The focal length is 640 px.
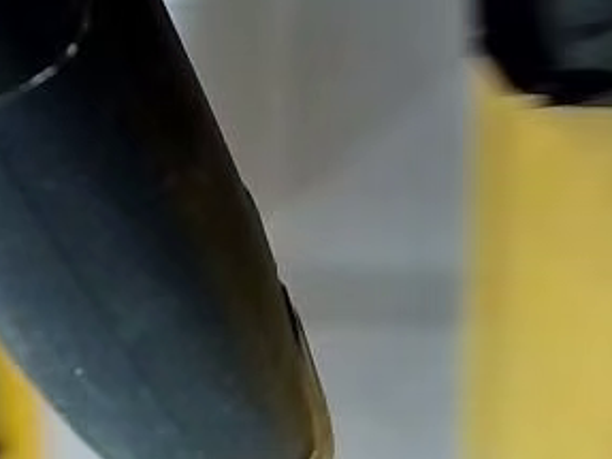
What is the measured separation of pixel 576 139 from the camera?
0.746ft

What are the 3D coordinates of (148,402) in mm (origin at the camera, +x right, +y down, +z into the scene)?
(-18, 20, 75)

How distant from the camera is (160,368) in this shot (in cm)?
7.2

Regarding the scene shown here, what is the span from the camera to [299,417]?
0.097m

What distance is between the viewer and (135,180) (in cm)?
6.2

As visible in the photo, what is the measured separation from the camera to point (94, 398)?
0.072m

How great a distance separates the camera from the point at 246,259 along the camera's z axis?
0.075 m

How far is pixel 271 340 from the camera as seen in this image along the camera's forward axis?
85mm

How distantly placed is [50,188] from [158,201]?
11 millimetres

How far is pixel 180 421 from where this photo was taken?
0.259 feet

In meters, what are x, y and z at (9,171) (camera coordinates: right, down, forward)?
(-0.027, -0.005, 0.056)

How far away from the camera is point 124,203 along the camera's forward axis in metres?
0.062

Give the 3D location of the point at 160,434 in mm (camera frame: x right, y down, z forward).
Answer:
(-18, 24, 79)
